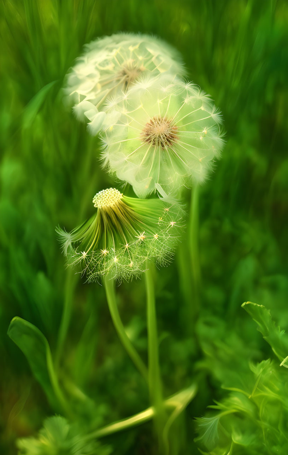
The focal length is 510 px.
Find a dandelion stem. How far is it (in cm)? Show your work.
Pixel: (154, 356)
Edge pixels: (148, 264), (159, 448)
Size in pixels = √((159 - 148)² + (448 - 264)²) = 184 px
Physical size ≈ 7.6 cm
Depth = focal length × physical size / size in pixels = 510 × 7.6 / 184 = 21.1 cm
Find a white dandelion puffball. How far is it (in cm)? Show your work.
Pixel: (161, 135)
Edge pixels: (103, 159), (218, 112)
Size in pixels = √((218 - 103)² + (159 - 112)²) = 124 px
Physical size ≈ 4.4 cm
Depth = focal length × physical size / size in pixels = 510 × 4.4 / 124 = 18.1 cm
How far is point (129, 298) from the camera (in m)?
0.232
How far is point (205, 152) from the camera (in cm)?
18.1
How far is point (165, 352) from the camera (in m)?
0.228
